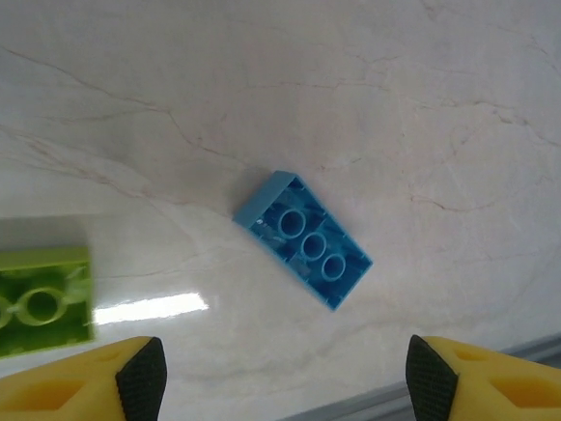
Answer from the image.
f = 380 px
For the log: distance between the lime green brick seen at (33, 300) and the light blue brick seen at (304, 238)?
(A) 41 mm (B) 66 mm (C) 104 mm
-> C
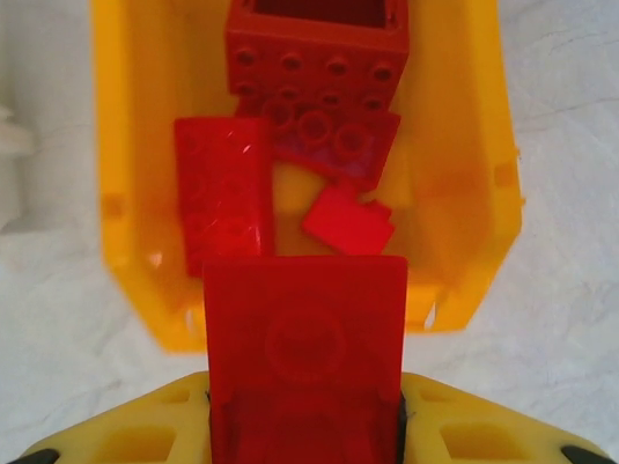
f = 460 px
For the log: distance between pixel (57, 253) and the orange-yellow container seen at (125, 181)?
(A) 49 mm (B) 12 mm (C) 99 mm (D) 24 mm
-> C
